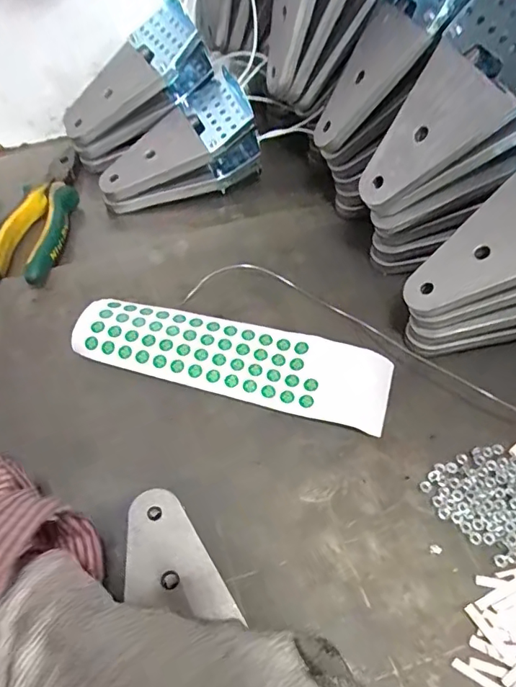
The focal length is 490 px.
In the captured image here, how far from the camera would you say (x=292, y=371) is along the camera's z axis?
34.0 cm

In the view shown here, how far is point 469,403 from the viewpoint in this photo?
0.331 m

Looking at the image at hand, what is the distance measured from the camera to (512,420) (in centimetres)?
32.3

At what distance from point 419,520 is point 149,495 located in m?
0.158

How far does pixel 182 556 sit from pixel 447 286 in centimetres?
22.6

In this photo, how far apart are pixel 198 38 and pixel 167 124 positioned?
69mm

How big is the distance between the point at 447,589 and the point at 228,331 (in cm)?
21.0

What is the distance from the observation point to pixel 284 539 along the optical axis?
0.279 m

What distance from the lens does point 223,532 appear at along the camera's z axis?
0.284 m

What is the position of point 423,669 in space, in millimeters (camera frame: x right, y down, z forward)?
(84, 167, 241)

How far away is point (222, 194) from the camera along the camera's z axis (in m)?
0.443

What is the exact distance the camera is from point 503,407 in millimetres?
328

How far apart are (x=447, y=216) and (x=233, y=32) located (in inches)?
9.32

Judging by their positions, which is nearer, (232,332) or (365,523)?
(365,523)

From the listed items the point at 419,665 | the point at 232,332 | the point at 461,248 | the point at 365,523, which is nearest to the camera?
the point at 419,665

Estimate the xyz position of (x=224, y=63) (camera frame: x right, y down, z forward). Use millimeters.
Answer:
(-30, -238, 450)

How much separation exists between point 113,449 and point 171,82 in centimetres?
31.5

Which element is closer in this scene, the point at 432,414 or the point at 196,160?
the point at 432,414

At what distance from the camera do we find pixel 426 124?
0.326 m

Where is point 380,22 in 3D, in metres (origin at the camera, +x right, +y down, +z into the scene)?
(0.082, -0.214, 0.363)

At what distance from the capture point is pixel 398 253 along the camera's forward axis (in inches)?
15.03

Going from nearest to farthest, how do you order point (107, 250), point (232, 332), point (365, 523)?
point (365, 523) < point (232, 332) < point (107, 250)

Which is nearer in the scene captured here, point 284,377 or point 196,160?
point 284,377
